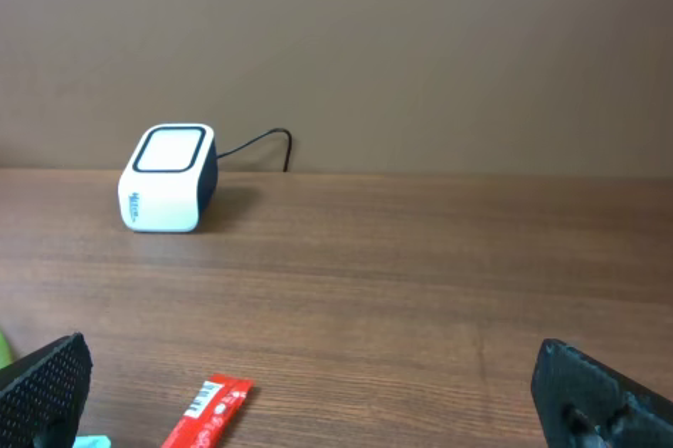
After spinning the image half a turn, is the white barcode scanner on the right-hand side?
yes
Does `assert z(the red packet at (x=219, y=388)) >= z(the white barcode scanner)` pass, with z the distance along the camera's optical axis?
no
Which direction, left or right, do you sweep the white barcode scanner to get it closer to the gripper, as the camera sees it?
right
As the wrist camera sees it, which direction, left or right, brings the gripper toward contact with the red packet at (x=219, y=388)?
left
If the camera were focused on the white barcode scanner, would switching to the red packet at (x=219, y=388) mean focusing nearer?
yes
